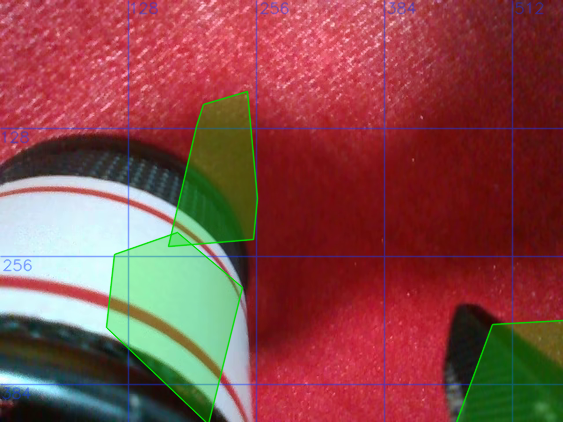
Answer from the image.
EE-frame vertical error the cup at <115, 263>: up 3.4 cm
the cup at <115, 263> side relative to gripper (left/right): left
